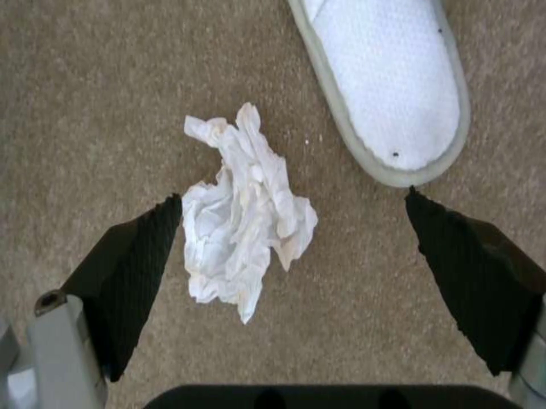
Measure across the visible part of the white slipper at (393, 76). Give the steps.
Real size ≈ 9.1 cm
Edge pixels: (328, 102), (457, 52)
Size in the image = √((457 - 328)² + (102 - 52)²) = 138 px
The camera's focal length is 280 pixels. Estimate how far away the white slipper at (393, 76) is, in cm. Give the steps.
Distance from the camera = focal length × real size / size in the image = 280 × 9.1 / 138 = 18.5 cm
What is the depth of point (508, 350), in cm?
7.8
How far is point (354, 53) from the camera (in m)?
0.174
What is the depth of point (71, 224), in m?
0.195
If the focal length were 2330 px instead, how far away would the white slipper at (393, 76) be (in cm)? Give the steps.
Distance from the camera = focal length × real size / size in the image = 2330 × 9.1 / 138 = 153.6 cm
